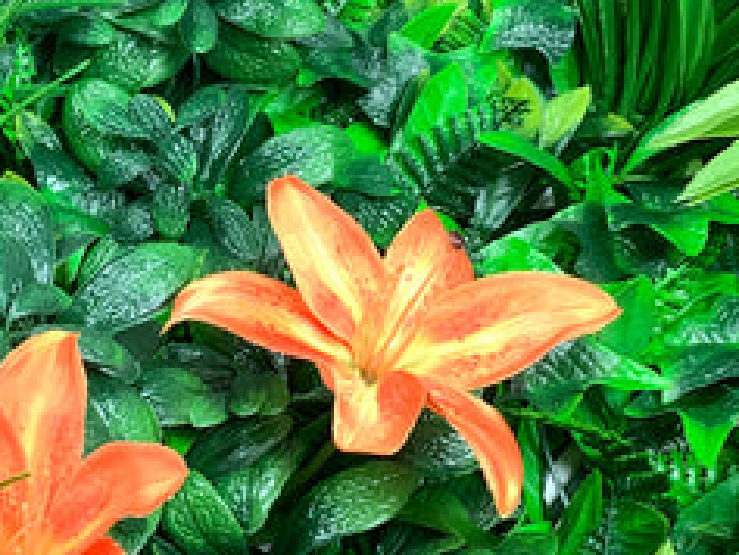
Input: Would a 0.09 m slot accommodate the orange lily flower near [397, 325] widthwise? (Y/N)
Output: N
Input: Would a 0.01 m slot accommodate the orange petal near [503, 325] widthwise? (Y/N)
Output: N
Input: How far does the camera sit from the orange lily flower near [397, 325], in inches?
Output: 32.4 in
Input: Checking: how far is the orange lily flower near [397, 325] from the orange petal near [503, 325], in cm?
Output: 3.7 cm
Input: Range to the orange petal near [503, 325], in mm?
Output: 819 mm
